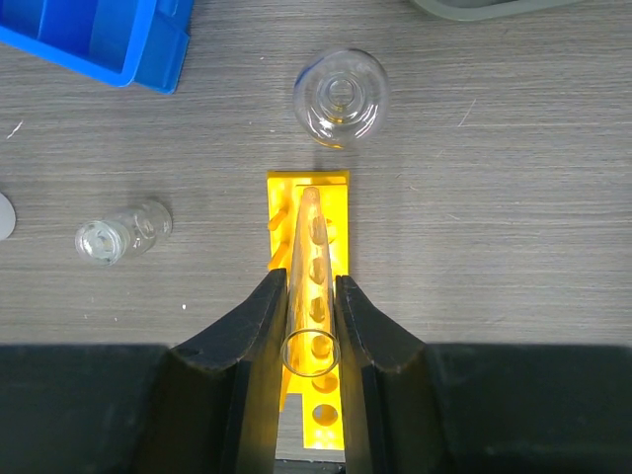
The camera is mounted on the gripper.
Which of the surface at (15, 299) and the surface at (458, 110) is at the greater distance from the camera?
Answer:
The surface at (15, 299)
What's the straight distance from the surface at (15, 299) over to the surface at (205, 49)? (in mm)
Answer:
341 millimeters
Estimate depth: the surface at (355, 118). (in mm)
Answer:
300 millimeters
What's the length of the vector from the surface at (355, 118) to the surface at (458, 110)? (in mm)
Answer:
110 millimeters
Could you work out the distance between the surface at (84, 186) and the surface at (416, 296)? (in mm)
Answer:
352 millimeters
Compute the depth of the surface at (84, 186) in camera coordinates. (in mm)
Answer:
386 millimeters
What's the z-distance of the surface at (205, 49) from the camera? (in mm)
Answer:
348 millimeters
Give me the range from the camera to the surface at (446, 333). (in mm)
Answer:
398 millimeters
